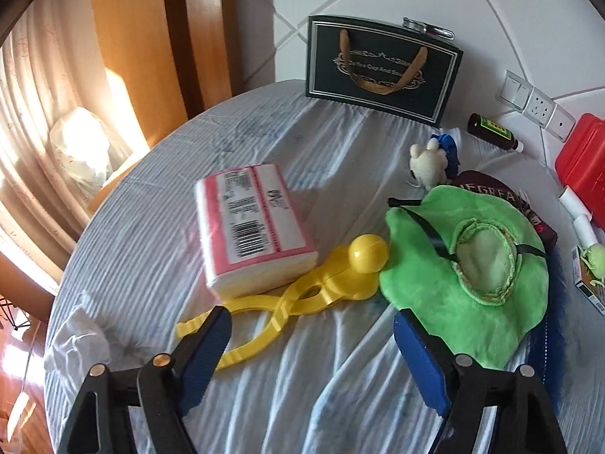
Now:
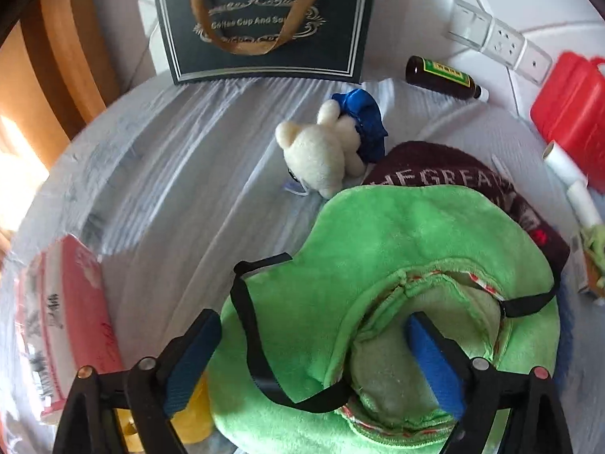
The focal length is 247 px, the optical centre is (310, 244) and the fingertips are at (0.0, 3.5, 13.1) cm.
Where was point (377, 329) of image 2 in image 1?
[465, 238]
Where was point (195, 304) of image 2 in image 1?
[367, 223]
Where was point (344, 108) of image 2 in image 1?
[440, 144]
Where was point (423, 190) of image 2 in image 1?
[479, 195]
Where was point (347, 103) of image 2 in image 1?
[442, 141]
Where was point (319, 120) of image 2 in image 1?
[428, 147]
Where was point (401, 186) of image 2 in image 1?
[468, 190]
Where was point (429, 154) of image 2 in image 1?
[482, 178]
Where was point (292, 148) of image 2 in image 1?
[418, 159]
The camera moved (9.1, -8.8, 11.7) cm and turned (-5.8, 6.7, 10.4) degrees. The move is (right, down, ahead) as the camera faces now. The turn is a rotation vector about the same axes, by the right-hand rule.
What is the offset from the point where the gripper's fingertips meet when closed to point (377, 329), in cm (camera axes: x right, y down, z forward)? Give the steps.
Same point in image 1: (465, 238)
Lens distortion: too large to triangulate
Depth ≈ 9.5 cm
Right of the camera ≈ 2.8 cm
Down from the camera ≈ 3.5 cm
From the fingertips = (right, down, depth) - fingertips = (2.8, 3.5, 9.5) - (0.0, 3.5, 13.1) = (2.8, 0.0, -3.6) cm
Is that point where the fingertips would close? maybe
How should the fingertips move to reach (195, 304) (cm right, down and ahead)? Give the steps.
Same point in image 1: (367, 223)
Lens distortion: too large to triangulate
Depth ≈ 13.6 cm
Right of the camera ≈ -7.0 cm
Down from the camera ≈ 3.7 cm
From the fingertips = (right, down, depth) - fingertips = (-7.0, 3.7, 13.6) - (0.0, 3.5, 13.1) = (-7.0, 0.2, 0.5) cm
Is that point where the fingertips would close? no
